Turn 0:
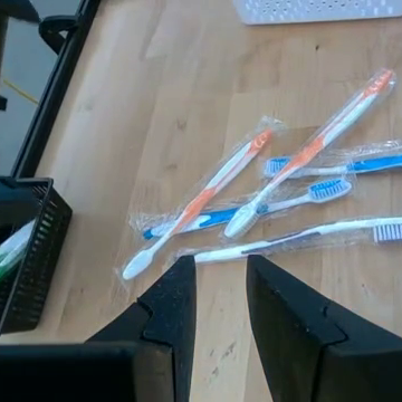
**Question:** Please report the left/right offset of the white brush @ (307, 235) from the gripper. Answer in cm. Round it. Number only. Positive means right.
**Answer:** 8

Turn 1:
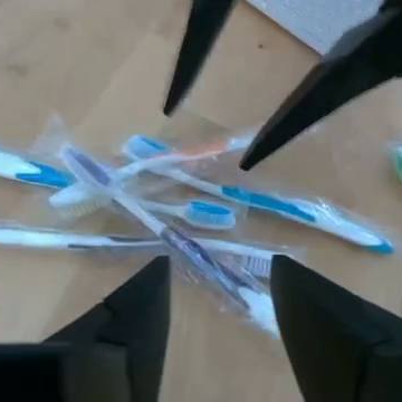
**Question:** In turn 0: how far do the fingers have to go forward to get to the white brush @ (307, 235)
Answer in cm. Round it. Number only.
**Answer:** 16

